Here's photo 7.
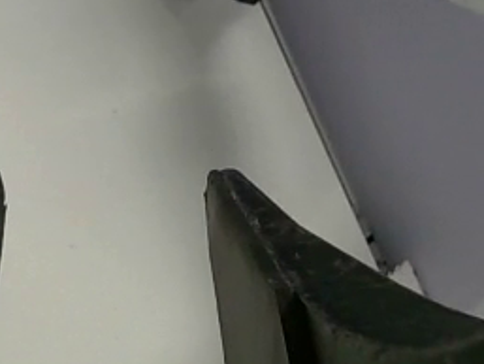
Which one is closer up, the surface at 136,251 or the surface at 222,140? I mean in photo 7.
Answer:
The surface at 136,251
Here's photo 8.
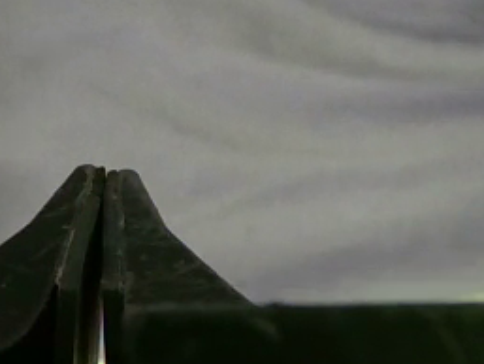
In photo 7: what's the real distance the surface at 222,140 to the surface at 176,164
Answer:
0.082 meters
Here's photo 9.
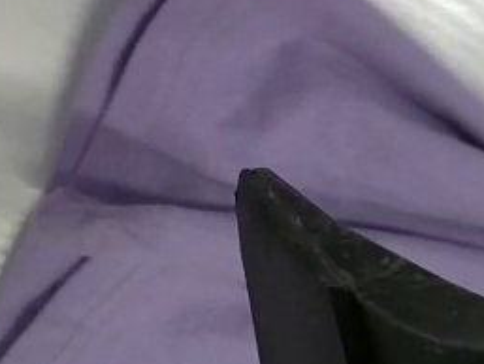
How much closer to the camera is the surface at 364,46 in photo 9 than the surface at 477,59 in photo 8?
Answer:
0.034 meters
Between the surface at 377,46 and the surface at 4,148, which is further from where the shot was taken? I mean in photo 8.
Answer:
The surface at 377,46
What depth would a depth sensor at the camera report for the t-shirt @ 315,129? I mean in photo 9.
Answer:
0.219 meters
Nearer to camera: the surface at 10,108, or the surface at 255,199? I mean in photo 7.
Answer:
The surface at 255,199
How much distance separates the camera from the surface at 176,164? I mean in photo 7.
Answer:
0.656 meters
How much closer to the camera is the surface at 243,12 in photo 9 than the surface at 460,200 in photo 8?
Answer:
0.067 meters
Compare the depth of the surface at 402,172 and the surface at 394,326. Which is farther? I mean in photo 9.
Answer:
The surface at 402,172
